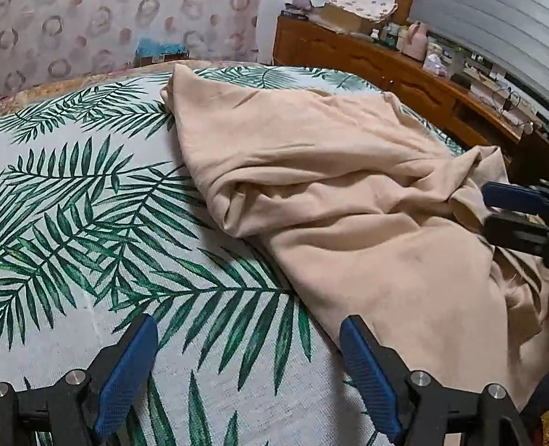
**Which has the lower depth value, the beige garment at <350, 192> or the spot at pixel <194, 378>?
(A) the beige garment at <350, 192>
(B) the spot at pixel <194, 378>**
B

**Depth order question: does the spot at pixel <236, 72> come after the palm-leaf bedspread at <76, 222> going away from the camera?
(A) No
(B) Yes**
B

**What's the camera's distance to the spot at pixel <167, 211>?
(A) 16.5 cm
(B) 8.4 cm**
A

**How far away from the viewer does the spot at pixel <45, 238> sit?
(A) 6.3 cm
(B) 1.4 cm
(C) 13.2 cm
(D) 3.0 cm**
C

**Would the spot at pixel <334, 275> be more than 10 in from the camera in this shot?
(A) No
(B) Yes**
A

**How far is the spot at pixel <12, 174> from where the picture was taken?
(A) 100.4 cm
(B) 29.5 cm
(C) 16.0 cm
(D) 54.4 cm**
C

